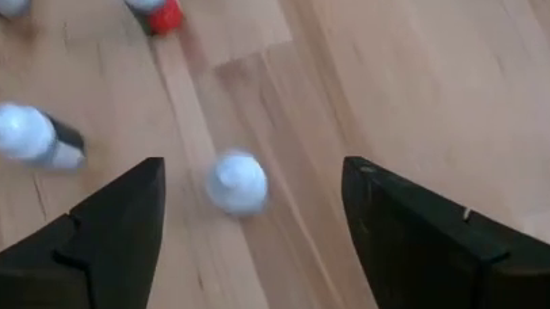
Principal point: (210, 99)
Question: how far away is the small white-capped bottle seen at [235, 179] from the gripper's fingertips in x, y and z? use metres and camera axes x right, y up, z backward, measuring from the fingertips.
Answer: [-0.005, -0.003, -0.008]

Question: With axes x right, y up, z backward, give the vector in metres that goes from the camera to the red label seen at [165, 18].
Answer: [-0.018, 0.031, -0.171]

